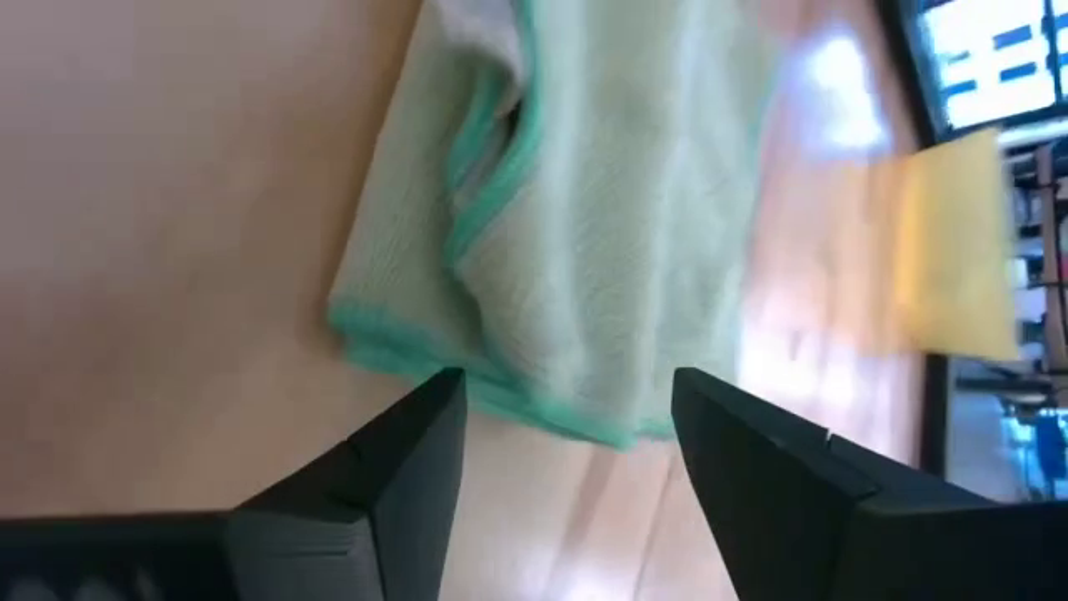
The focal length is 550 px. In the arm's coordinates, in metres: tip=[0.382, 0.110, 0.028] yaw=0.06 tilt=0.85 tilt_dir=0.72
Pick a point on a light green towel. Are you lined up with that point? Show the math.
Light green towel: pixel (543, 266)
Spot straight below the gripper: (465, 385)
Error right in the image ≈ 0.017 m
Error up in the image ≈ 0.031 m
Image right, in the arm's axes = (cos(yaw), sin(yaw)) = (cos(0.06), sin(0.06)) = (0.998, 0.060)
Image up, in the arm's axes = (-sin(yaw), cos(yaw)) = (-0.060, 0.998)
Move = error right · image right + error up · image up = 0.017 · (0.998, 0.060) + 0.031 · (-0.060, 0.998) = (0.015, 0.032) m
Goal = tip + move = (0.382, 0.110) + (0.015, 0.032) = (0.397, 0.142) m
Length of the move = √(0.015² + 0.032²) = 0.035 m
Lined up (within 0.02 m)? 0.035 ≥ 0.02, so no
